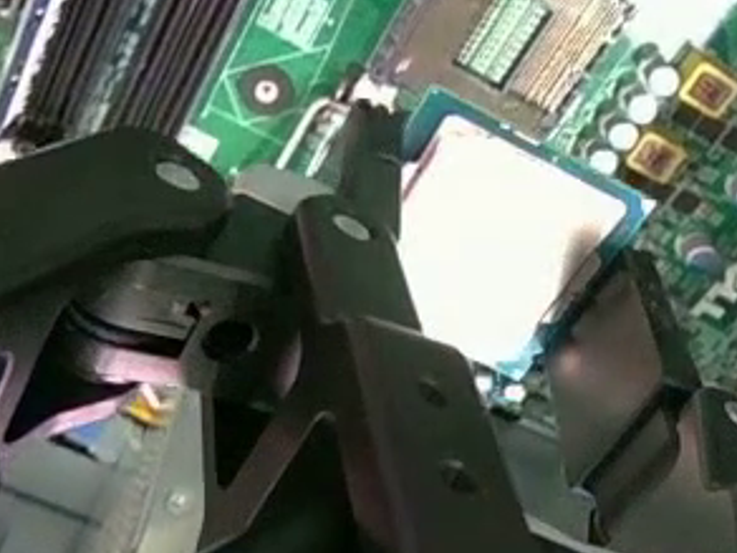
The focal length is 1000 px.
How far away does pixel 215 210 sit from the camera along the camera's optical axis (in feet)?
0.355

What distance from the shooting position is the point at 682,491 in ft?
0.365

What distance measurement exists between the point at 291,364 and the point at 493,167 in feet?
0.171

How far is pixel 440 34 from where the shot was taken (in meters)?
0.213

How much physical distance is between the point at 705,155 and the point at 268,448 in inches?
6.29

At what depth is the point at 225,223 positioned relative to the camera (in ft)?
0.372

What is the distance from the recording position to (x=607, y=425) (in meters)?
0.134

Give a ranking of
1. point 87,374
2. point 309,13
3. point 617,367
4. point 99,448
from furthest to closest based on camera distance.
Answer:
1. point 99,448
2. point 309,13
3. point 617,367
4. point 87,374

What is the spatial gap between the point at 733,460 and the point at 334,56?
136mm

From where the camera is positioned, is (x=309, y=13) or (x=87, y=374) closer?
(x=87, y=374)

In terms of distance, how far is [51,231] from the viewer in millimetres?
93

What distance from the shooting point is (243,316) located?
4.39 inches

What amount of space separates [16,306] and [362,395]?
0.100 feet

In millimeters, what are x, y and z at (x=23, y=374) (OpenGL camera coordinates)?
(-33, -10, -98)

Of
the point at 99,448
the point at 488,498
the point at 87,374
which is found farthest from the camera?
the point at 99,448

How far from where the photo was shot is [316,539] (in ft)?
0.256

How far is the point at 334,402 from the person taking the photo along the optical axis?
0.089m

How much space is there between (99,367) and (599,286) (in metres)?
0.080

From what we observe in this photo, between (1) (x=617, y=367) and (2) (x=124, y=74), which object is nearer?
(1) (x=617, y=367)

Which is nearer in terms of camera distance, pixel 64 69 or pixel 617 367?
pixel 617 367

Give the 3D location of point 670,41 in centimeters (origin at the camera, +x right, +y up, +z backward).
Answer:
(6.5, 5.0, -21.2)

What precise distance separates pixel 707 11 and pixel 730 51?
0.035ft

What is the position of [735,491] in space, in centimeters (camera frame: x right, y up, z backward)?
(3.8, -2.2, -10.1)
